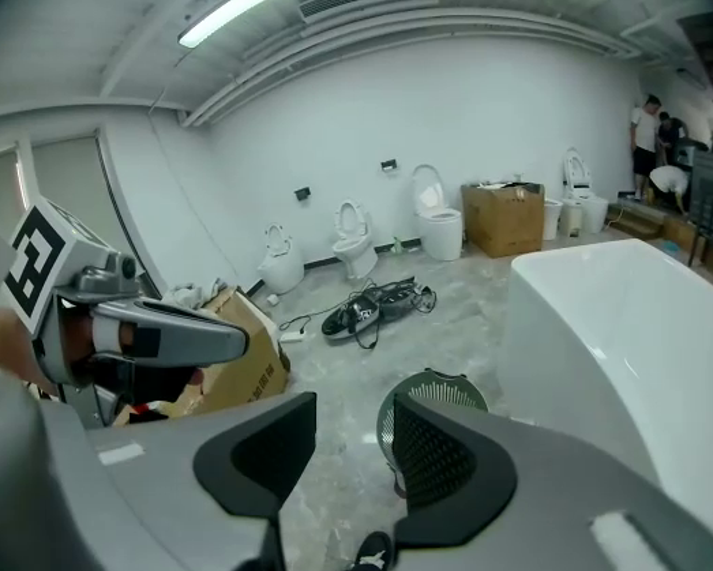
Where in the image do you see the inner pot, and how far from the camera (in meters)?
I'd need a view that shows the inner pot, and this one doesn't.
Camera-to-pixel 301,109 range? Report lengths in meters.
around 1.94 meters
